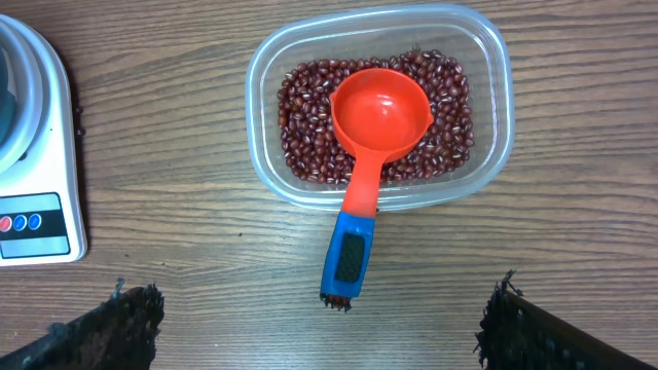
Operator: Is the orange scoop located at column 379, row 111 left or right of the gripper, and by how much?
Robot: 0.036 m right to line up with the orange scoop located at column 379, row 111.
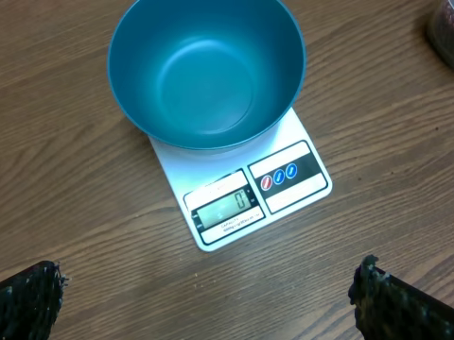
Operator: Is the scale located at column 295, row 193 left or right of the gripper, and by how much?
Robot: 0.086 m right to line up with the scale located at column 295, row 193.
